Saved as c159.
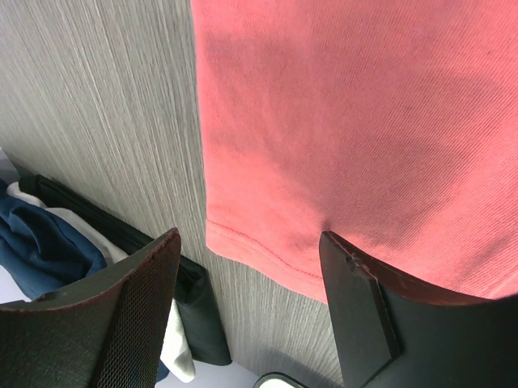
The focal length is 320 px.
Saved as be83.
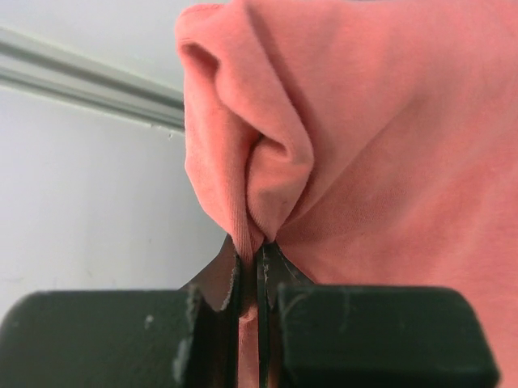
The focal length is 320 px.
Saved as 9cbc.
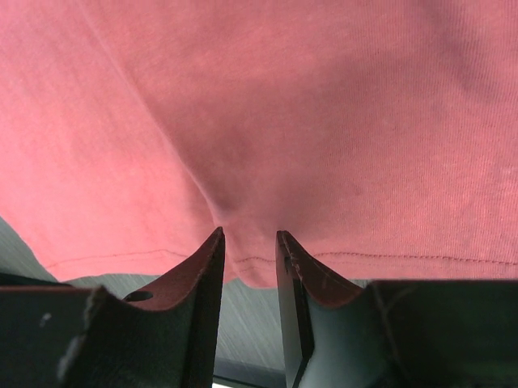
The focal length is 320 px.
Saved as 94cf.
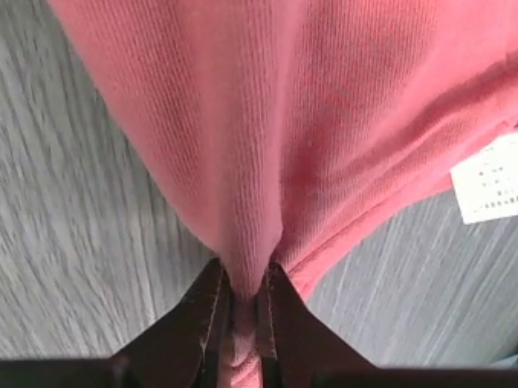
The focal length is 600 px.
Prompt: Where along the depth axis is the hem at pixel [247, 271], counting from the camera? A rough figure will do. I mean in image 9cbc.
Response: 0.18 m

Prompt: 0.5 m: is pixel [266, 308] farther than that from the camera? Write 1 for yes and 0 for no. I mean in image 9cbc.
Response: 0

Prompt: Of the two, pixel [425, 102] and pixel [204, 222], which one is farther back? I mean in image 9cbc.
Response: pixel [204, 222]

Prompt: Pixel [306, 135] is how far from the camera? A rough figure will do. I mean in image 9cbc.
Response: 0.12 m

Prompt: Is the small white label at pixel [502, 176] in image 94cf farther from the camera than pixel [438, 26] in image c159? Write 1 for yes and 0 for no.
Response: 1

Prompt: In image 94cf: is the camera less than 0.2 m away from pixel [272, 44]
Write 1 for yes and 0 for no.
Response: 1

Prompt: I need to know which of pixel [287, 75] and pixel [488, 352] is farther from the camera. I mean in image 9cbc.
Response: pixel [287, 75]

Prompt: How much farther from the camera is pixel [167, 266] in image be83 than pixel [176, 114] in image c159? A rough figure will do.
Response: 0.15 m

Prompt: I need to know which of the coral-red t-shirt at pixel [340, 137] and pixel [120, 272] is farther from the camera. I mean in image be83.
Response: pixel [120, 272]

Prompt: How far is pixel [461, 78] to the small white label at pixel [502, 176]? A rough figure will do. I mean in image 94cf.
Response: 0.05 m

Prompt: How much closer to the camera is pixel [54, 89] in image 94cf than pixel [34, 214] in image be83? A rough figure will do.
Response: 0.13 m

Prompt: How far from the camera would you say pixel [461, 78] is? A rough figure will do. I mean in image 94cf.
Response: 0.14 m

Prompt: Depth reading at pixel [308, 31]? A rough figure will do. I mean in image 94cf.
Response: 0.12 m

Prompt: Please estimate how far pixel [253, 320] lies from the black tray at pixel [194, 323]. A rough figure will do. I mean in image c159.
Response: 0.06 m

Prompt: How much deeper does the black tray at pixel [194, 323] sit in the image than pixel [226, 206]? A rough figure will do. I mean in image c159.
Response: 0.11 m

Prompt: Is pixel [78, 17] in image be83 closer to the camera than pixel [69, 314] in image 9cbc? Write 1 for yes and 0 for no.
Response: 0

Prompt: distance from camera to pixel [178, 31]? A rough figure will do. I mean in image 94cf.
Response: 0.11 m

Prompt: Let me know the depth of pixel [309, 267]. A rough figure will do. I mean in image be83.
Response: 0.16 m

